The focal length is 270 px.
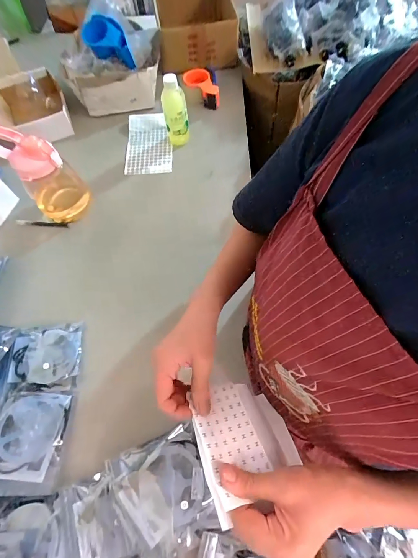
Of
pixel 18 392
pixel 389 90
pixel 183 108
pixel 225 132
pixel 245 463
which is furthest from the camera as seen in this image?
pixel 225 132

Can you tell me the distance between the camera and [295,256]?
10.44 inches

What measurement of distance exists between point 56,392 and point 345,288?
20.40 inches

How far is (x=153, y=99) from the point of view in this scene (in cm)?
83.4

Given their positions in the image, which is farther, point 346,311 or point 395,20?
point 395,20

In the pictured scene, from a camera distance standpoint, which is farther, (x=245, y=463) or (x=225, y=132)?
(x=225, y=132)

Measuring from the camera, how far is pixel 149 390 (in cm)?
49.1

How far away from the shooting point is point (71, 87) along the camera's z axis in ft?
2.648

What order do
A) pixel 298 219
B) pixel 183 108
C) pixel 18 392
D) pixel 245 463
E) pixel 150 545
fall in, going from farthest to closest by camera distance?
pixel 183 108, pixel 18 392, pixel 150 545, pixel 245 463, pixel 298 219

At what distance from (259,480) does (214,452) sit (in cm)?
5.2

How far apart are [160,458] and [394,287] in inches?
16.20

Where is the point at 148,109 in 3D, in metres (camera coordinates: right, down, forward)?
(-0.185, -0.519, 0.837)

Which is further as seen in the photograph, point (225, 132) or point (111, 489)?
point (225, 132)

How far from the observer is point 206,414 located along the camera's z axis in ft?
1.078

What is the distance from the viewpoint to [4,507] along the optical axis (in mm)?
429

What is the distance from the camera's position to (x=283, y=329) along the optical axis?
0.944 feet

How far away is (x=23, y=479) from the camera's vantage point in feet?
1.412

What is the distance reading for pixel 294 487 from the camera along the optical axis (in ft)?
0.849

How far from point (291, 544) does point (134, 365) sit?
0.342m

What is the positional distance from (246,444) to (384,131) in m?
0.332

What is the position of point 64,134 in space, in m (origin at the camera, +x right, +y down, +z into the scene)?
(-0.420, -0.419, 0.795)

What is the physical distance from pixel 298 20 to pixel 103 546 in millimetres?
1236

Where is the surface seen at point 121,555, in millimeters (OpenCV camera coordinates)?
(-126, 399, 396)
